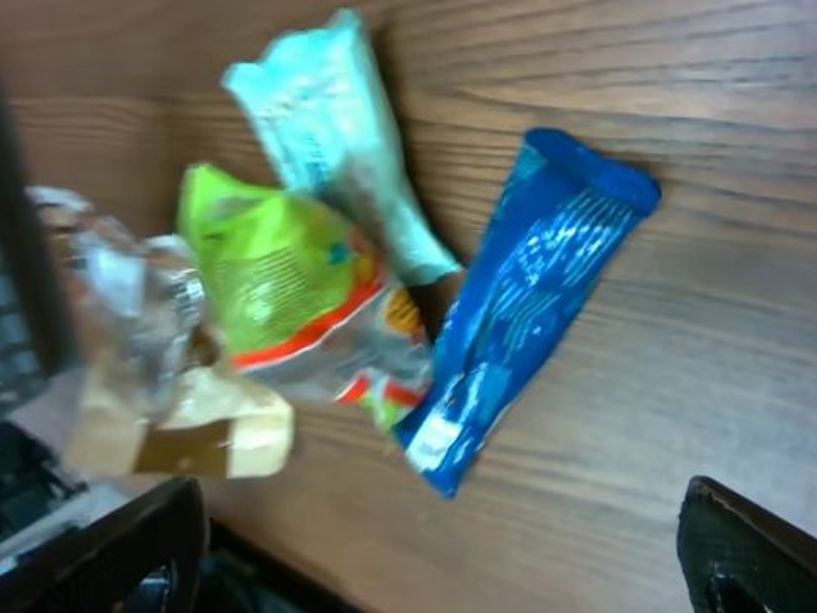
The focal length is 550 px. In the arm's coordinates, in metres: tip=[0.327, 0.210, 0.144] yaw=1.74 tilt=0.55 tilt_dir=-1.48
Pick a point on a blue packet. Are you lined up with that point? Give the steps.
Blue packet: at (521, 324)
Spot straight below the gripper: (648, 268)
Gap right in the image ~ -0.038 m
Gap up in the image ~ -0.020 m
Image right, in the arm's axes = (cos(yaw), sin(yaw)) = (cos(1.74), sin(1.74)) = (-0.168, 0.986)
Image up, in the arm's axes = (-sin(yaw), cos(yaw)) = (-0.986, -0.168)
Move = gap right * image right + gap up * image up = -0.038 * (-0.168, 0.986) + (-0.020) * (-0.986, -0.168) = (0.026, -0.034) m
Goal = tip + move = (0.327, 0.210) + (0.026, -0.034) = (0.353, 0.176) m
Length of the move = sqrt(0.026**2 + (-0.034)**2) = 0.043 m
Lined up (within 0.02 m)? 0.043 >= 0.02, so no
